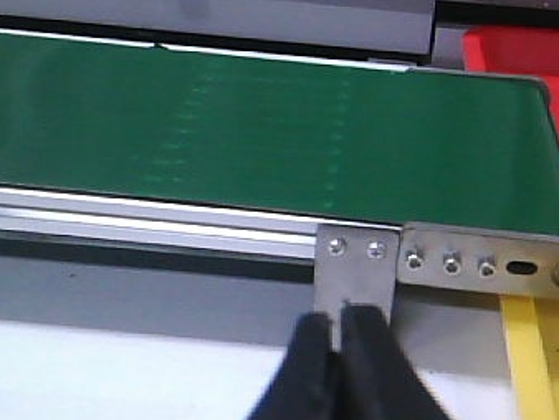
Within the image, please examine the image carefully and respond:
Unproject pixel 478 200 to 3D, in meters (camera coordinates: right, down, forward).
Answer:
(0.083, -0.004, 0.334)

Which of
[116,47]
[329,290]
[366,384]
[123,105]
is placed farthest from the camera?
[116,47]

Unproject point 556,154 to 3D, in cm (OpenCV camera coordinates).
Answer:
(12.8, -2.5, 36.9)

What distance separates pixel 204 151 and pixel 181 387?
0.330 feet

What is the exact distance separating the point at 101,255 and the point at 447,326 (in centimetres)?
17.2

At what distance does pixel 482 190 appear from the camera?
0.341 metres

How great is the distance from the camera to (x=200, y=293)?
390 mm

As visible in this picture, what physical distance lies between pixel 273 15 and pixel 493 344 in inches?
14.01

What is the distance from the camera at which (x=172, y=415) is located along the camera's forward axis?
33.0cm

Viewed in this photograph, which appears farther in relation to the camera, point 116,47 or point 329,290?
point 116,47

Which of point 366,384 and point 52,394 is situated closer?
point 366,384

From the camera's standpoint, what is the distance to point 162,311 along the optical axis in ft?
1.246

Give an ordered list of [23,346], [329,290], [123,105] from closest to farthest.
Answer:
1. [329,290]
2. [23,346]
3. [123,105]

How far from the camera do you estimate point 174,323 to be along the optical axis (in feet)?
1.226

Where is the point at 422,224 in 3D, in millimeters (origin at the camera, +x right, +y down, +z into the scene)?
(56, 6, 319)

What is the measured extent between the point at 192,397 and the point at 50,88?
0.573 ft

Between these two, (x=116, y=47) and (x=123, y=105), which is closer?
(x=123, y=105)

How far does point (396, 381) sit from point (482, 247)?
0.762ft

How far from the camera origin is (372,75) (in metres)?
0.438

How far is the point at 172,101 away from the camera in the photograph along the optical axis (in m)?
0.404

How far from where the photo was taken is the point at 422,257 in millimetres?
319

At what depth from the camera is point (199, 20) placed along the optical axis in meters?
0.641

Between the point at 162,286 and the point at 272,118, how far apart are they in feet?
0.313
